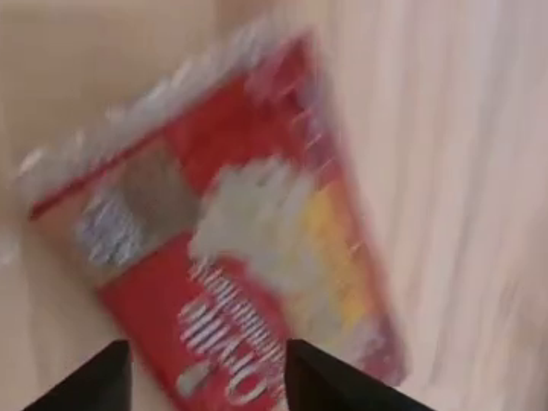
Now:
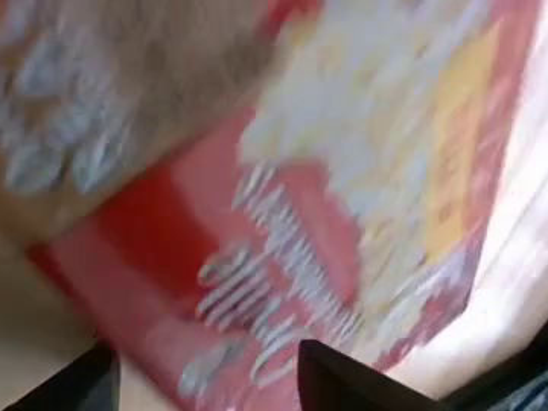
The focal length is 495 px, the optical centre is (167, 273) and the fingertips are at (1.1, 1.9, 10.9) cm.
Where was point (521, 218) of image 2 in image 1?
[446, 313]
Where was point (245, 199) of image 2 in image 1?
[198, 275]
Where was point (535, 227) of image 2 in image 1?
[468, 320]
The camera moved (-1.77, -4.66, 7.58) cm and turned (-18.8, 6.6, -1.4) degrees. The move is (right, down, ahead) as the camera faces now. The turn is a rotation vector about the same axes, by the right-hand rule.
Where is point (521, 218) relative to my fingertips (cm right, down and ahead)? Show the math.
Match in image 1: (446, 313)
Lens distortion: small
Corrected for the turn = (446, 313) rotated by (18.8, -6.6, 1.4) degrees = (382, 156)
Shift in x = 382 - 521 = -139 px
Pixels from centre = 382 - 167 = 215 px
Depth = (focal length × move right - pixels from centre × move ahead) / shift = (495 × (-1.77) - 215 × 7.58) / (-139) = (-876.15 - 1629.7) / (-139) = -2505.85 / (-139) = 18.0 cm
Right of the camera ≈ 13.0 cm
Down from the camera ≈ -2.1 cm
From the fingertips = (right, down, depth) - fingertips = (13.0, -2.1, 18.0) - (1.1, 1.9, 10.9) = (11.9, -4.0, 7.1) cm
Would the fingertips close on that exact spot? no
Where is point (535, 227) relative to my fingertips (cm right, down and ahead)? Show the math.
Match in image 1: (468, 320)
Lens distortion: small
Corrected for the turn = (468, 320) rotated by (18.8, -6.6, 1.4) degrees = (400, 164)
Shift in x = 400 - 535 = -135 px
Pixels from centre = 400 - 167 = 233 px
Depth = (focal length × move right - pixels from centre × move ahead) / shift = (495 × (-1.77) - 233 × 7.58) / (-135) = (-876.15 - 1766.14) / (-135) = -2642.29 / (-135) = 19.6 cm
Right of the camera ≈ 14.8 cm
Down from the camera ≈ -1.9 cm
From the fingertips = (right, down, depth) - fingertips = (14.8, -1.9, 19.6) - (1.1, 1.9, 10.9) = (13.7, -3.8, 8.7) cm
Would the fingertips close on that exact spot? no
